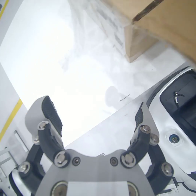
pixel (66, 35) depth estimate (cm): 28.1
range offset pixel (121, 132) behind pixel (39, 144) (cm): 78.9
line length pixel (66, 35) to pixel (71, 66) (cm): 10.0
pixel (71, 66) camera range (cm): 28.8
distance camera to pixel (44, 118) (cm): 8.7
